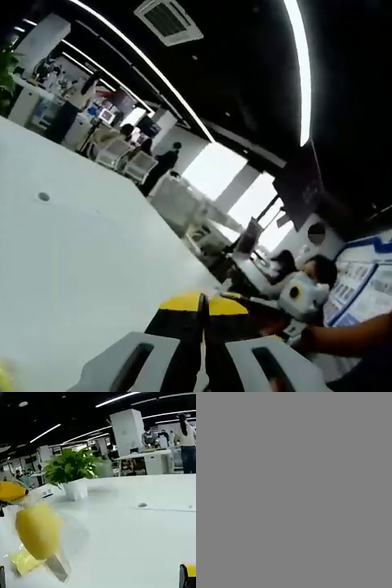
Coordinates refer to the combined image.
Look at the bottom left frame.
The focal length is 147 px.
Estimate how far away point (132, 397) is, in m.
3.830
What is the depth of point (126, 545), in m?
0.398
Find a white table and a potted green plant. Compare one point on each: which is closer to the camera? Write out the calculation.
White table: at (161, 547), depth ≈ 34.5 cm
Potted green plant: at (70, 467), depth ≈ 80.0 cm
Compare the depths: 34.5 < 80.0
Answer: white table
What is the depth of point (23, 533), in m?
0.158
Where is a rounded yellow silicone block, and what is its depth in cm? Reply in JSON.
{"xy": [39, 530], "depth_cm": 15.8}
